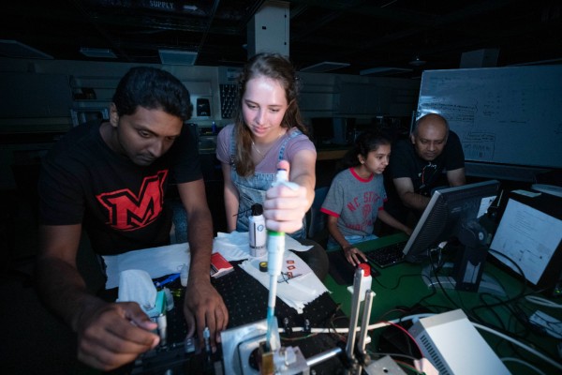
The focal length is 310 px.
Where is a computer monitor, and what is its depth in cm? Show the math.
Location: (460, 227)
Endpoints: (450, 287), (462, 186)
Size in pixels = sqrt((462 - 450)^2 + (287 - 186)^2) = 102 px
True size ≈ 36.6 cm
Distance from the camera = focal length * true size / size in pixels = 310 * 36.6 / 102 = 111.2 cm
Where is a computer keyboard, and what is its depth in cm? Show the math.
Location: (387, 255)
Endpoints: (368, 260), (403, 249)
Size in pixels = sqrt((403 - 368)^2 + (260 - 249)^2) = 37 px
True size ≈ 15.2 cm
Distance from the camera = focal length * true size / size in pixels = 310 * 15.2 / 37 = 127.4 cm
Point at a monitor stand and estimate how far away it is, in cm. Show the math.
Location: (451, 283)
Endpoints: (421, 274), (505, 291)
Size in pixels = sqrt((505 - 421)^2 + (291 - 274)^2) = 86 px
True size ≈ 31.7 cm
Distance from the camera = focal length * true size / size in pixels = 310 * 31.7 / 86 = 114.3 cm
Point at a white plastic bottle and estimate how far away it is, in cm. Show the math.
Location: (257, 232)
Endpoints: (256, 203), (258, 257)
Size in pixels = sqrt((258 - 256)^2 + (257 - 203)^2) = 54 px
True size ≈ 18.4 cm
Distance from the camera = focal length * true size / size in pixels = 310 * 18.4 / 54 = 105.6 cm
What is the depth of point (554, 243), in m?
1.04
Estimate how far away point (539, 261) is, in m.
1.09
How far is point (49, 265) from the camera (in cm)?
87.4
